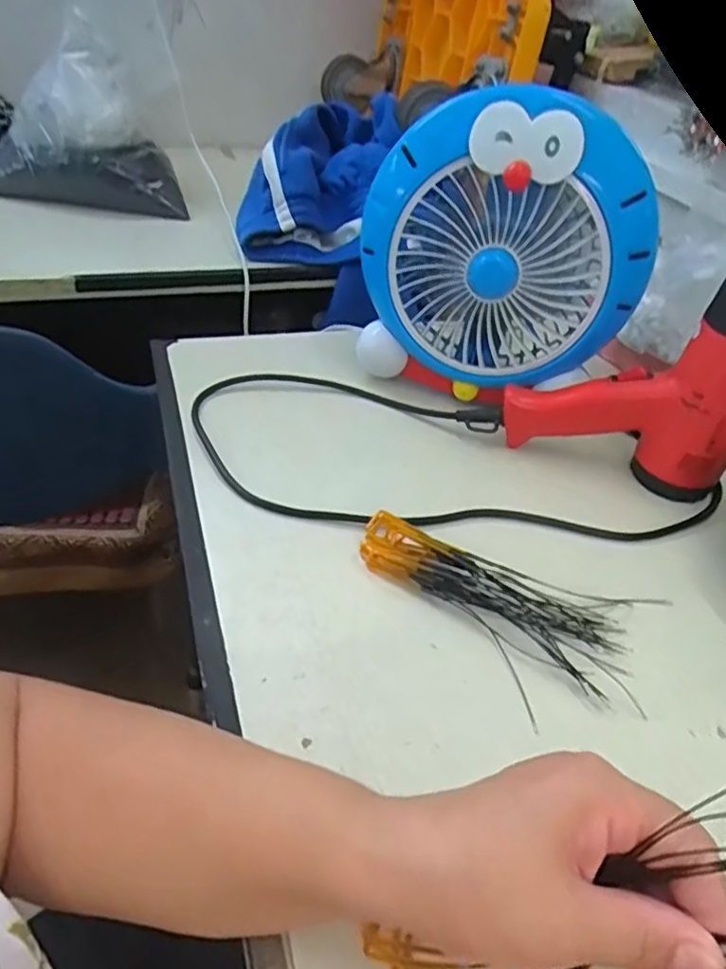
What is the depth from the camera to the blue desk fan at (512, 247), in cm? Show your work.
Edges: (499, 84), (499, 392)
Physical span across the view ≈ 27.4 cm
Apparent span = 392 − 84 = 308 px
Focal length ≈ 640 px
Depth = focal length × physical span ÷ apparent span = 640 × 27.4 ÷ 308 = 56.9 cm
